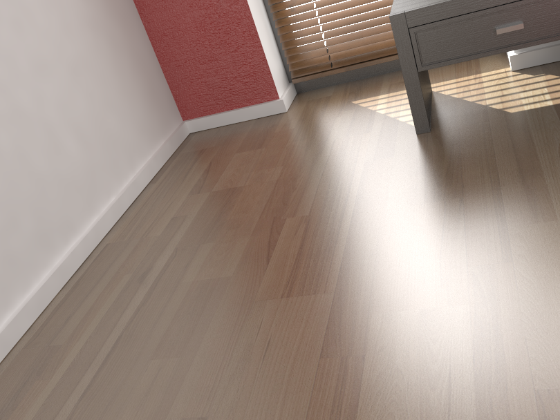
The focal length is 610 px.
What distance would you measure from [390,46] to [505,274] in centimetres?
160

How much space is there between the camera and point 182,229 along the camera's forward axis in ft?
6.76

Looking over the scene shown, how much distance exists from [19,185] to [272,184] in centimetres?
81

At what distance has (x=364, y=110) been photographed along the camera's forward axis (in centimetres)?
249

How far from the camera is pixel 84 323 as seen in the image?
1.74 meters

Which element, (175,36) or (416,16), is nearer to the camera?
(416,16)

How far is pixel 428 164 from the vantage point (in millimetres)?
1914

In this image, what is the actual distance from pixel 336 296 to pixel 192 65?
164 cm

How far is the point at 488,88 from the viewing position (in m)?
2.28

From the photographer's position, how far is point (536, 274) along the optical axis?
1.32m

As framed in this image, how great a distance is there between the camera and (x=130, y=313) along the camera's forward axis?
5.59ft

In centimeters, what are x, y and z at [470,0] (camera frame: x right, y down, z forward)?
(58, -64, 186)

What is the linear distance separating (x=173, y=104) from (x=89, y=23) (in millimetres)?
612

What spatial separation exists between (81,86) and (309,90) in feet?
3.67

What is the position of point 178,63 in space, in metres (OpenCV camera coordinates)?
(-0.46, -0.67, 2.78)

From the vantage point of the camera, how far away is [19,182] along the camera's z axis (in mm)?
1886

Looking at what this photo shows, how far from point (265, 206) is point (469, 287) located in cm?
83

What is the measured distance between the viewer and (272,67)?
2.74 m

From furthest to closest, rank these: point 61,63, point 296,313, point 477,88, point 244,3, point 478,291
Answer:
point 244,3, point 477,88, point 61,63, point 296,313, point 478,291

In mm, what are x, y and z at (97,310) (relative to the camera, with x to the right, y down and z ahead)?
(-523, 289, 1776)

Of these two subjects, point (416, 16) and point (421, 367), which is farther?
point (416, 16)

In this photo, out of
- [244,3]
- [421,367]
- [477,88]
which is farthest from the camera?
[244,3]

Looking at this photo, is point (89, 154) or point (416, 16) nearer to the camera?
point (416, 16)
